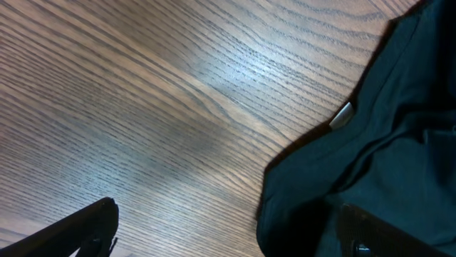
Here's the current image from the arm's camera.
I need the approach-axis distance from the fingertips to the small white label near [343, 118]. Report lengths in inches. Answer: 4.6 inches
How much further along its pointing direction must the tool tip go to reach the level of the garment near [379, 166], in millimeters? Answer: 115 millimeters
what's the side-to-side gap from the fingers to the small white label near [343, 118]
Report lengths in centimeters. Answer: Right: 10.1 centimeters
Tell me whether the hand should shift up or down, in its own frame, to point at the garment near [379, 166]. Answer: Down
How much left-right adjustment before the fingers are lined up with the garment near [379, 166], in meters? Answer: Right: 0.147 meters
